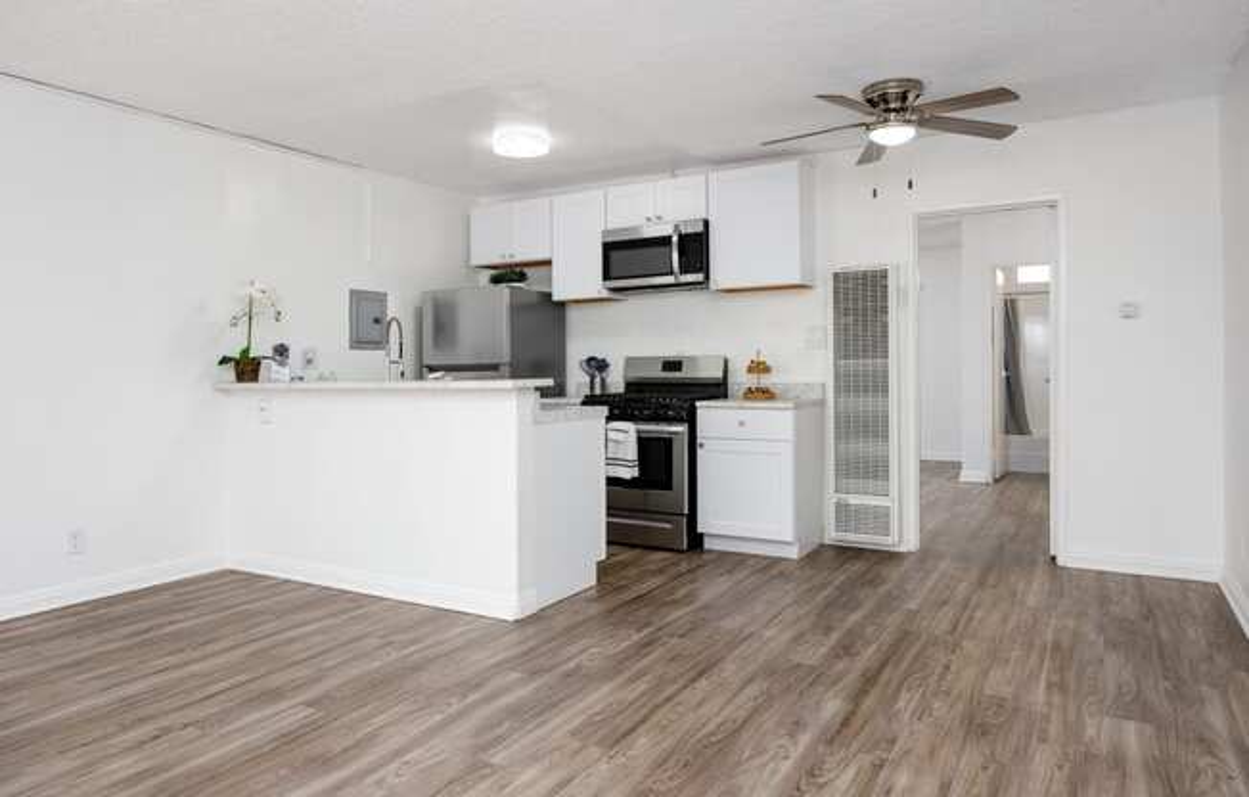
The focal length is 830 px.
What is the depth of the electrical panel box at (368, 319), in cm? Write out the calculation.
Opposite edges: (367, 289), (367, 350)
Real size: about 38.9 cm
Apparent size = 350 - 289 = 61 px
Depth = focal length * real size / apparent size = 830 * 38.9 / 61 = 529.3 cm
